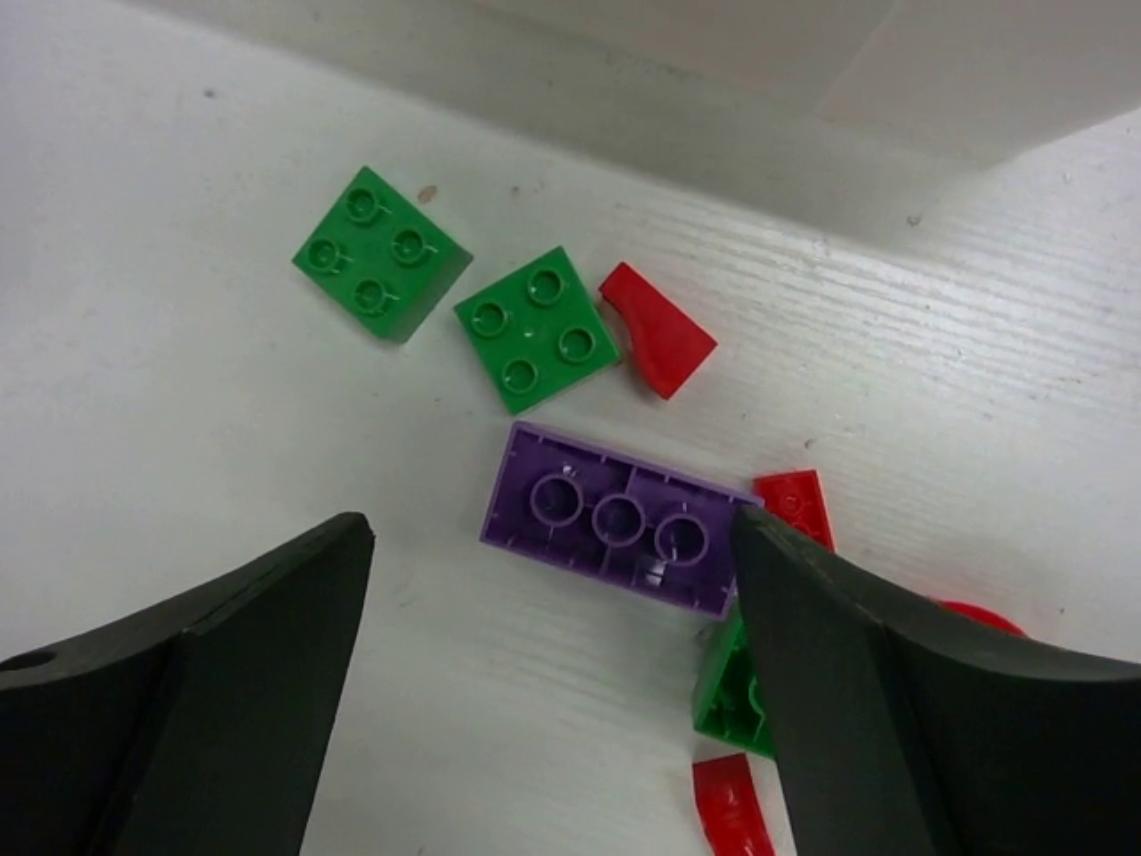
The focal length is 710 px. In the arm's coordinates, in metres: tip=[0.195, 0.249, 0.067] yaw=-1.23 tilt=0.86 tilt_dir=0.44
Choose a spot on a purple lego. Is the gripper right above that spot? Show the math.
Purple lego: pixel (603, 516)
Going straight down, the gripper lands at: (565, 507)
Error right in the image ≈ 0.009 m
Error up in the image ≈ -0.002 m
Image right, in the arm's axes = (cos(yaw), sin(yaw)) = (cos(-1.23), sin(-1.23)) = (0.334, -0.942)
Image up, in the arm's axes = (-sin(yaw), cos(yaw)) = (0.942, 0.334)
Move = error right × image right + error up × image up = 0.009 × (0.334, -0.942) + (-0.002) × (0.942, 0.334) = (0.001, -0.009) m
Target = tip + move = (0.195, 0.249) + (0.001, -0.009) = (0.196, 0.240) m
Distance to move = √(0.001² + (-0.009)²) = 0.009 m
Lined up (within 0.02 m)? 0.009 < 0.02, so yes
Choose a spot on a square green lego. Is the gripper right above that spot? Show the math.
Square green lego: pixel (378, 257)
Going straight down, the gripper lands at: (565, 507)
Error right in the image ≈ -0.047 m
Error up in the image ≈ 0.064 m
Image right, in the arm's axes = (cos(yaw), sin(yaw)) = (cos(-1.23), sin(-1.23)) = (0.334, -0.942)
Image up, in the arm's axes = (-sin(yaw), cos(yaw)) = (0.942, 0.334)
Move = error right × image right + error up × image up = -0.047 × (0.334, -0.942) + 0.064 × (0.942, 0.334) = (0.045, 0.066) m
Target = tip + move = (0.195, 0.249) + (0.045, 0.066) = (0.240, 0.315) m
Distance to move = √(0.045² + 0.066²) = 0.080 m
Lined up (within 0.02 m)? 0.080 ≥ 0.02, so no
